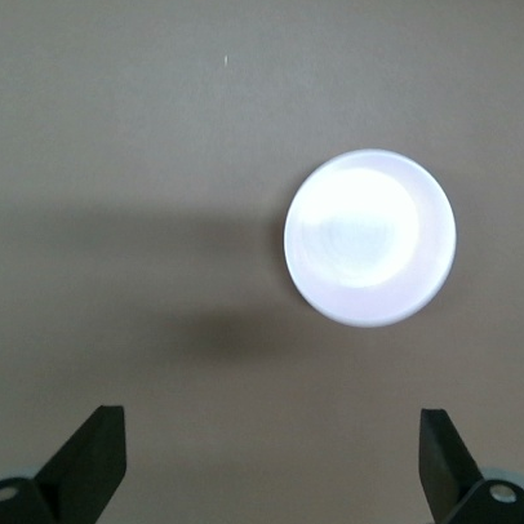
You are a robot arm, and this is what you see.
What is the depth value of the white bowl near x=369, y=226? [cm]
38.0 cm, roughly.
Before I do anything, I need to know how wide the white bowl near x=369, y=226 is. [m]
I'd put it at 0.124 m.
